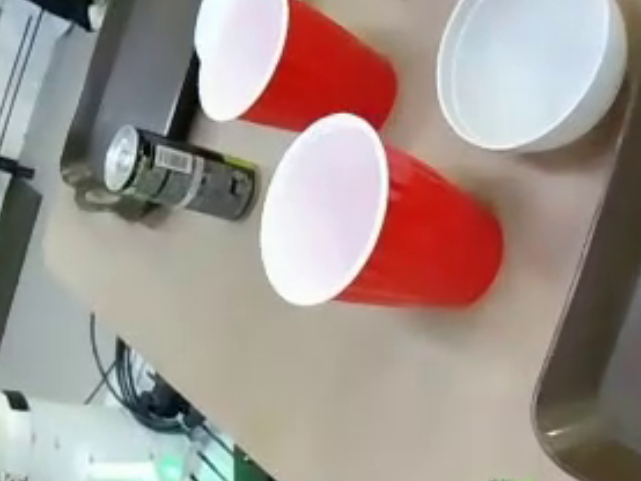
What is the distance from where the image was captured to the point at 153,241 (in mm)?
805

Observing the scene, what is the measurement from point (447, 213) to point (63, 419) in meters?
0.667

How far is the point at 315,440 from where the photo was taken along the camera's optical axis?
0.550 meters

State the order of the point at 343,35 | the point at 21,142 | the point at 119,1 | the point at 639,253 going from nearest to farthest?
the point at 639,253 < the point at 343,35 < the point at 119,1 < the point at 21,142

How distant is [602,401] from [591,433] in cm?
1.7

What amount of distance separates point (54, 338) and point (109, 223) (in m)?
2.861

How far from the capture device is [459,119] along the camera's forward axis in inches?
17.44

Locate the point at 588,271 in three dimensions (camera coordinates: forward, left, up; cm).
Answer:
(38.4, -12.7, -1.4)

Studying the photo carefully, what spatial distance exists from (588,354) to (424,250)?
95mm

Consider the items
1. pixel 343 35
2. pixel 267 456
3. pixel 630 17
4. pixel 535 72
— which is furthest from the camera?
pixel 267 456

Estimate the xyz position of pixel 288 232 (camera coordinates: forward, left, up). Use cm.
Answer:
(45.2, 1.7, 0.4)

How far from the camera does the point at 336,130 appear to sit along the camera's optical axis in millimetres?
435

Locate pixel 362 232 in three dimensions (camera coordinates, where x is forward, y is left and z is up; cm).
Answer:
(41.7, -2.1, 0.4)

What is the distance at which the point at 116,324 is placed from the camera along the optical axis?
2.738ft

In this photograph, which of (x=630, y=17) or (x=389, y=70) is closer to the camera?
(x=630, y=17)

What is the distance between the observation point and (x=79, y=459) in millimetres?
921

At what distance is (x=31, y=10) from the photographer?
403.2 cm

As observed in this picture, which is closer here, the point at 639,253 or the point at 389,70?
the point at 639,253

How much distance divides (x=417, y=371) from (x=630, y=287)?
0.150 meters

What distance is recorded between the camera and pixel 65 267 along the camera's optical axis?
979 mm

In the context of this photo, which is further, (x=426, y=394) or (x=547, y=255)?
(x=426, y=394)

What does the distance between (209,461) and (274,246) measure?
52.6 cm

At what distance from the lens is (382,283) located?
0.409 meters
